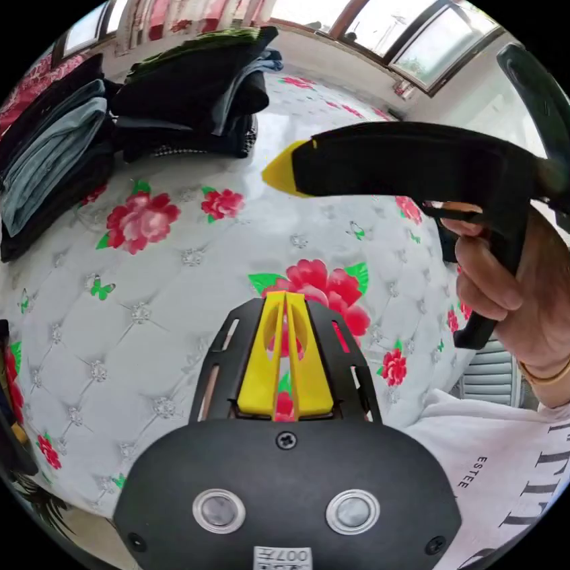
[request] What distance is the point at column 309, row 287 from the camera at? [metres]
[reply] 0.349 m.
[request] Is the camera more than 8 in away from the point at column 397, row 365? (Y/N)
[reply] Y.
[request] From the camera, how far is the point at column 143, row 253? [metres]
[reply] 0.281 m.
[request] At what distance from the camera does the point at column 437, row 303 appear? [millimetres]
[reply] 468 mm.
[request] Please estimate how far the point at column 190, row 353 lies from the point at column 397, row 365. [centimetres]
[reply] 41.7 cm.
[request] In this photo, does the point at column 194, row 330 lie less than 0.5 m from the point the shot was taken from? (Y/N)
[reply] Y.
